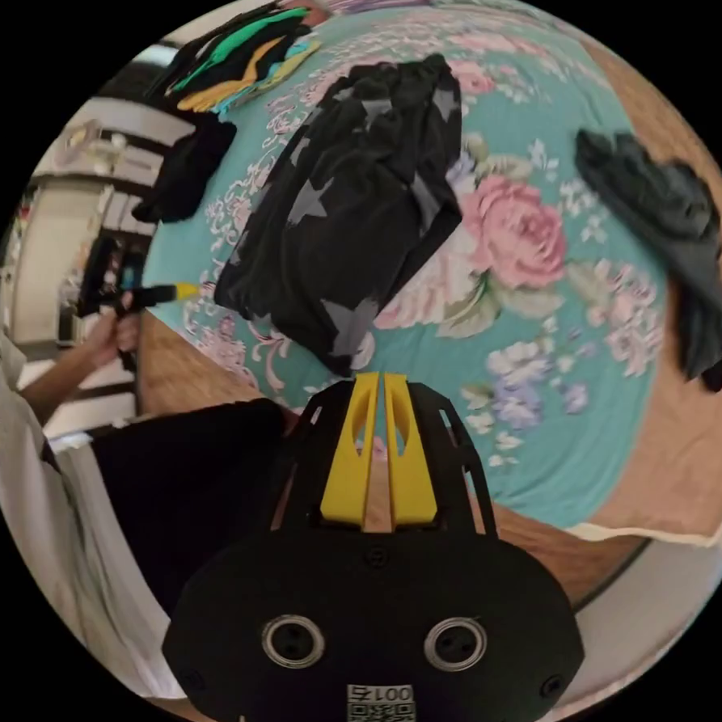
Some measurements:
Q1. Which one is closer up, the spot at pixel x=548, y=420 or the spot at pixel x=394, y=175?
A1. The spot at pixel x=548, y=420, it seems.

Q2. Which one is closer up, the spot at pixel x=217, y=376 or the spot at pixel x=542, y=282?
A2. The spot at pixel x=542, y=282, it seems.

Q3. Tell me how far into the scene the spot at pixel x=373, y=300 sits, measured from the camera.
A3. Somewhere near 0.242 metres.

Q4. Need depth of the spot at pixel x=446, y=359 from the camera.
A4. Roughly 0.217 metres.

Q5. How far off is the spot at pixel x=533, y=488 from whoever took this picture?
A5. Depth: 0.174 metres.

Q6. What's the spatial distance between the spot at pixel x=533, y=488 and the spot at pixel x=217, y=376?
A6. Just about 1.633 metres.

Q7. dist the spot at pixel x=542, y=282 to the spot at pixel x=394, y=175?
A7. The distance is about 0.209 metres.

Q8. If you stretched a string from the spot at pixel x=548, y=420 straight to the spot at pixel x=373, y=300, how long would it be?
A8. It comes to 0.223 metres.

